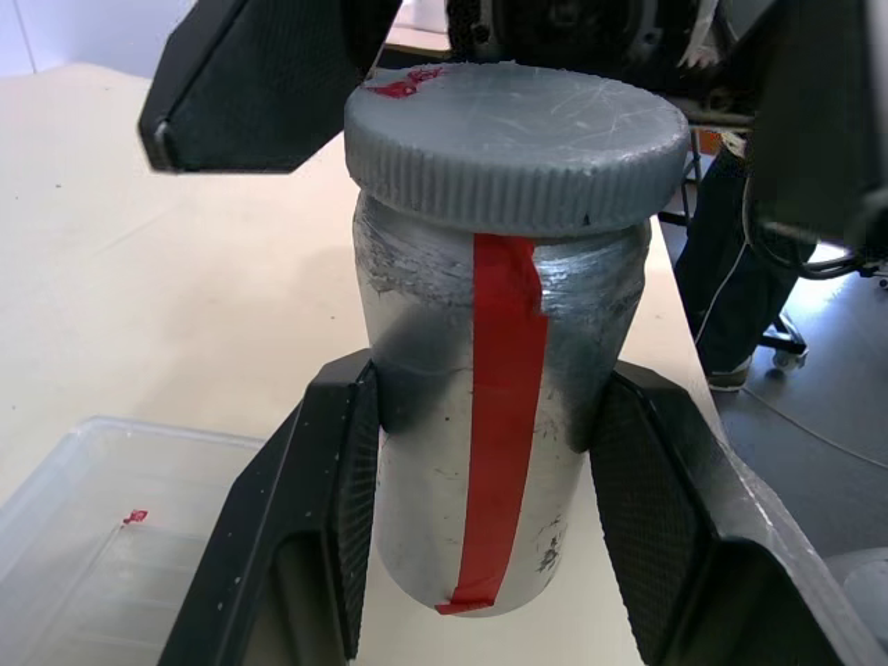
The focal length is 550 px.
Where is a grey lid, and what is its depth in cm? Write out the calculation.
Pixel: (504, 146)
Opposite edges: (345, 140), (684, 157)
Size in pixels = √((684 - 345)² + (157 - 140)²) = 339 px
Physical size ≈ 4.1 cm
Distance from the camera = focal length · physical size / size in pixels = 550 · 4.1 / 339 = 6.7 cm
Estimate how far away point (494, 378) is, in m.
0.072
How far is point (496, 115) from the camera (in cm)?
6.9
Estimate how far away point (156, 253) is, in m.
0.334
